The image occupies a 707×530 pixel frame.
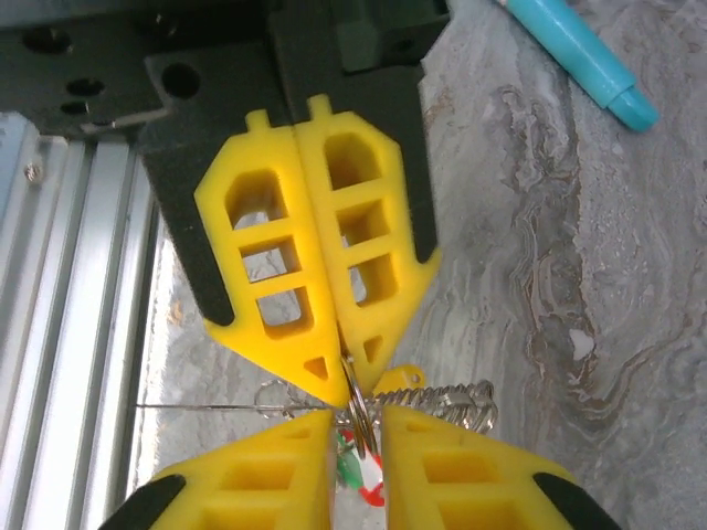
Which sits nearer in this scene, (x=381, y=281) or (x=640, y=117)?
(x=381, y=281)

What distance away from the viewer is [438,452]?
7.1 centimetres

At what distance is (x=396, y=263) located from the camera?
0.092 metres

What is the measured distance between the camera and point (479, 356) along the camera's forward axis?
0.291 meters

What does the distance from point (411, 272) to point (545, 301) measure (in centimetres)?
25.1

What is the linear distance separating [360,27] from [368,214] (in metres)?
0.036

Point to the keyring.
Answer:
[356,422]

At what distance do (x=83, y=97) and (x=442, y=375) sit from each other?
252 mm

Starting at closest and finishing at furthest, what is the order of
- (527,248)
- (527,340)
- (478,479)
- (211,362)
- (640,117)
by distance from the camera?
(478,479) → (211,362) → (527,340) → (527,248) → (640,117)

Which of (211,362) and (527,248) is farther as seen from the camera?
(527,248)

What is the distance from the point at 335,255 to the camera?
0.087 m

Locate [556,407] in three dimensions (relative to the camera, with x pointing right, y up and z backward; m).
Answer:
(0.134, -0.095, -0.285)

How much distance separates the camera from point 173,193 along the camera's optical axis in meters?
0.075

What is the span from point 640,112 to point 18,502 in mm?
505

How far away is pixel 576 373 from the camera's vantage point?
0.295 meters

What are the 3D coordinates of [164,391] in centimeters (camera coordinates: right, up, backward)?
(-11.6, -7.6, -26.0)

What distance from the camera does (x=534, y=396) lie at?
0.938 ft

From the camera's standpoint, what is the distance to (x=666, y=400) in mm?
296
